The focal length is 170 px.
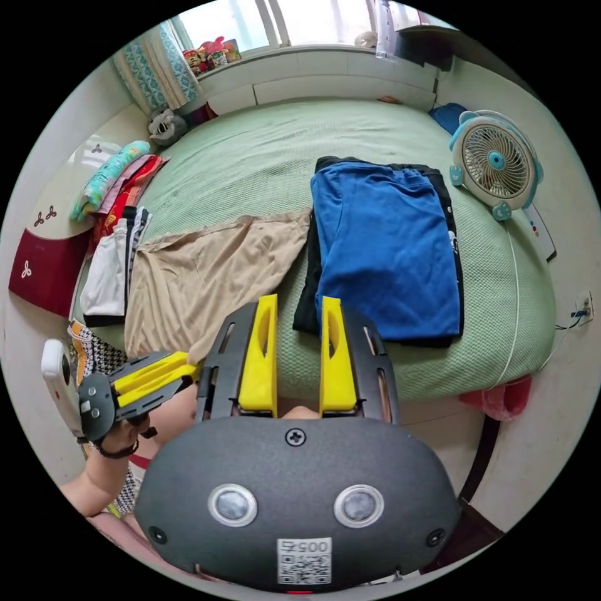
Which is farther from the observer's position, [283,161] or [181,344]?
[283,161]

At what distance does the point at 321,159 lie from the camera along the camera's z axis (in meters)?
0.310

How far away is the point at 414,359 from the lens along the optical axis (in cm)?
25.8

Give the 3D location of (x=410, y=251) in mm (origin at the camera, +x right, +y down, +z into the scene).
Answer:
(168, -80, 235)

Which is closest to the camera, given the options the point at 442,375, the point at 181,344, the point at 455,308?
the point at 455,308

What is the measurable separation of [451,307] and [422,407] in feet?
2.341

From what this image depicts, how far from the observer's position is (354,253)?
9.11 inches

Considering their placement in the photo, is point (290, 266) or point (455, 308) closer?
point (455, 308)

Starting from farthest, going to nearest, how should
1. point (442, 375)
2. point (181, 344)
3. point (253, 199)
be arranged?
point (253, 199) → point (181, 344) → point (442, 375)

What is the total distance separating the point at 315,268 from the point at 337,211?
98mm

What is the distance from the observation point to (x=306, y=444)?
43 millimetres

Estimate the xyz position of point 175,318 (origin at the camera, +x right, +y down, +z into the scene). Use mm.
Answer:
(-288, 35, 334)

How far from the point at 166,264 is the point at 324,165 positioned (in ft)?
1.539

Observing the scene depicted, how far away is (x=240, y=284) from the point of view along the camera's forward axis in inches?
12.83

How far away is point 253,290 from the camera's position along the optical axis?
317 millimetres

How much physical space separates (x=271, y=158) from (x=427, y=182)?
1.528 ft

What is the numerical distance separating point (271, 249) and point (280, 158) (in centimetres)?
36.7

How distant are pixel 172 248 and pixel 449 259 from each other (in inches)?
24.91

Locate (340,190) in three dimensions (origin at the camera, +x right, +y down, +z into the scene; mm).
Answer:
(62, -189, 252)

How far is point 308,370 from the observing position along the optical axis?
0.930 ft

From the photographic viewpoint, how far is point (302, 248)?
0.336 meters

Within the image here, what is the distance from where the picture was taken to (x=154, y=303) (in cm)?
35.7
